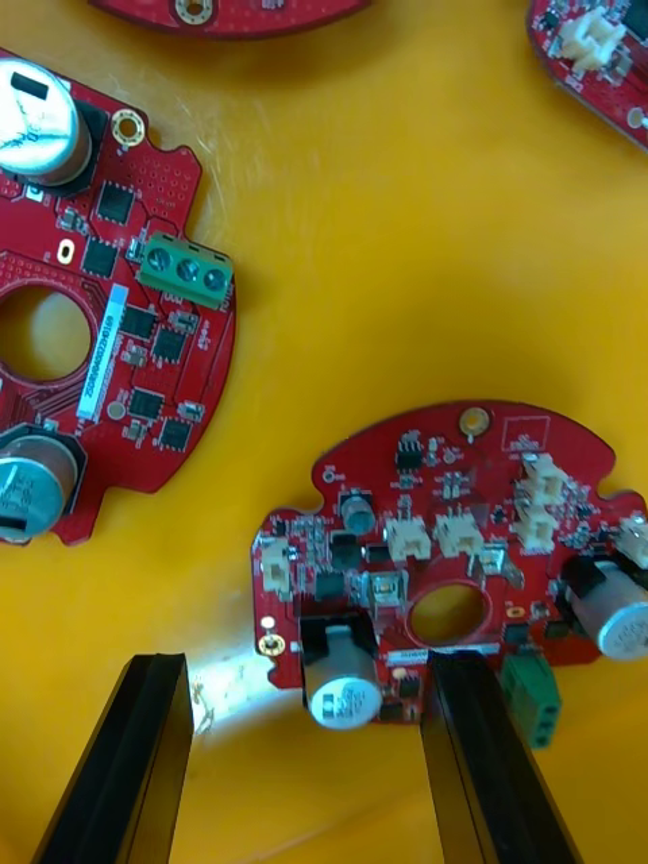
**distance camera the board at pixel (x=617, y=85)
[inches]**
roughly 4.0 in

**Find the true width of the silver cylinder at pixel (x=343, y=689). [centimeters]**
roughly 1.5 cm

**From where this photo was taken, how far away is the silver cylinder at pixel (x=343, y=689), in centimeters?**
roughly 10.9 cm

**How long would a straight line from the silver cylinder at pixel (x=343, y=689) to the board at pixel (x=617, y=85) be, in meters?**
roughly 0.131 m

